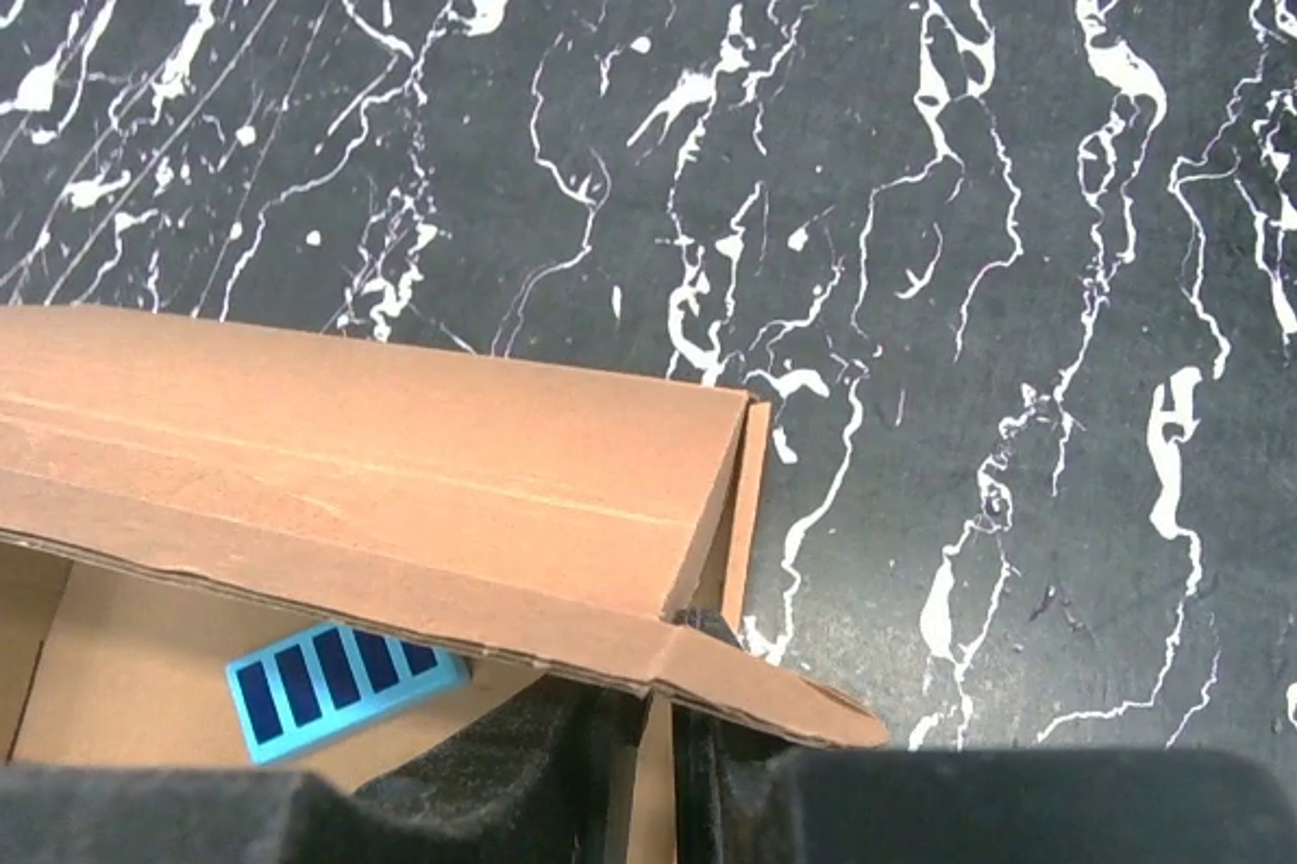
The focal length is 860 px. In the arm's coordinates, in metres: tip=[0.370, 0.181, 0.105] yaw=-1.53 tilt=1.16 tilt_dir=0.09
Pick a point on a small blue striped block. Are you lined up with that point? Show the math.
Small blue striped block: pixel (331, 680)
Spot straight below the gripper: (651, 626)
Gap right in the picture: about -0.092 m
Gap up in the picture: about -0.001 m
Picture right, in the arm's axes = (cos(yaw), sin(yaw)) = (cos(-1.53), sin(-1.53)) = (0.041, -0.999)
Picture up, in the arm's axes = (-sin(yaw), cos(yaw)) = (0.999, 0.041)
Move = gap right * picture right + gap up * picture up = -0.092 * (0.041, -0.999) + (-0.001) * (0.999, 0.041) = (-0.005, 0.092) m
New position = tip + move = (0.370, 0.181) + (-0.005, 0.092) = (0.365, 0.273) m
Length of the move = sqrt((-0.005)^2 + 0.092^2) = 0.092 m
Lined up (within 0.02 m)? 0.092 >= 0.02, so no
